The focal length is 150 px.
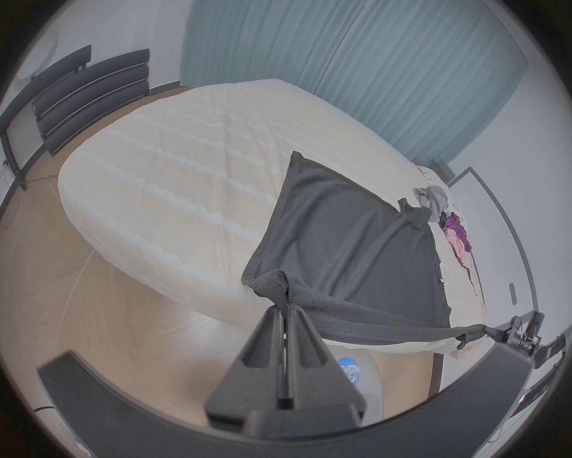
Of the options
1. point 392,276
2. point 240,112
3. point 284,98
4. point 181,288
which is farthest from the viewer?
point 284,98

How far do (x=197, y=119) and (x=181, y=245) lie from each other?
0.334 meters

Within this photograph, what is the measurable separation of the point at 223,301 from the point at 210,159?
23.8 centimetres

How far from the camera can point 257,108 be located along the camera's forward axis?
0.444 metres

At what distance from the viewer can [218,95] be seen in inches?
16.45

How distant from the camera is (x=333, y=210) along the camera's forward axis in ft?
0.982

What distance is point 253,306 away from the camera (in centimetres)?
18.3

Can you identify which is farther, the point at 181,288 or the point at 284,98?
the point at 284,98

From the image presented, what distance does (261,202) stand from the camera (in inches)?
9.81

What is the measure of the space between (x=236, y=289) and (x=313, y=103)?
1040 millimetres

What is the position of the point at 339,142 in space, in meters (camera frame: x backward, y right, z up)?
(-0.532, 0.209, 0.334)

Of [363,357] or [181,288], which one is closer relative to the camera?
[181,288]

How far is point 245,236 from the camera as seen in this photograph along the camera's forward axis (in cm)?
21.0

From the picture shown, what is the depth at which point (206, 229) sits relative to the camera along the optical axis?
0.193 metres

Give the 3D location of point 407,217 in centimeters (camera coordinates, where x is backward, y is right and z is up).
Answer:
(-41.5, 39.0, 3.8)

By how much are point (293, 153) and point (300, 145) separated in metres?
0.081

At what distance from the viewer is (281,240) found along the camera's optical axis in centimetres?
22.2

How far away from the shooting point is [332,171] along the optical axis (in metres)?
0.371

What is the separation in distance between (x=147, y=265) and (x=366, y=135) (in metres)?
1.168

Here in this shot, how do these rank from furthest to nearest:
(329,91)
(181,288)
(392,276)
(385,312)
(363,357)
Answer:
1. (329,91)
2. (363,357)
3. (392,276)
4. (385,312)
5. (181,288)

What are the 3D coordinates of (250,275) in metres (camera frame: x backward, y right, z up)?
(-0.187, -0.044, -0.058)

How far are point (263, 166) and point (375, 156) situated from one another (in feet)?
2.080

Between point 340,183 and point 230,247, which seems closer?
point 230,247
